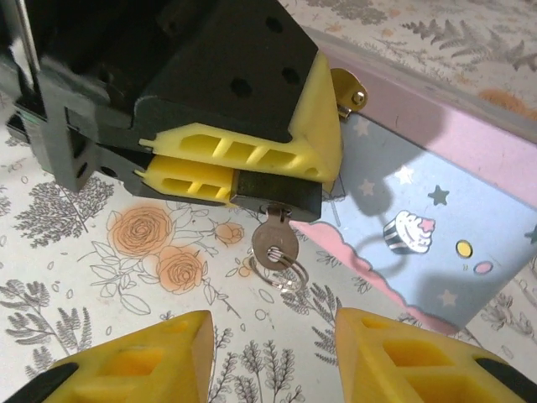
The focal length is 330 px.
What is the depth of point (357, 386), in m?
0.073
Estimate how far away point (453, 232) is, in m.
0.114
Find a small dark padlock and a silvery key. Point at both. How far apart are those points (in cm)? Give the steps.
Small dark padlock: pixel (277, 199), depth ≈ 10.5 cm
Silvery key: pixel (273, 243), depth ≈ 10.6 cm
Offset in the image plane ≈ 1.4 cm
Depth offset = 10.6 - 10.5 = 0.1 cm
Distance = √(offset in the image plane² + depth offset²) = √(1.4² + 0.1²) = 1.4 cm
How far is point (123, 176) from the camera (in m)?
0.108
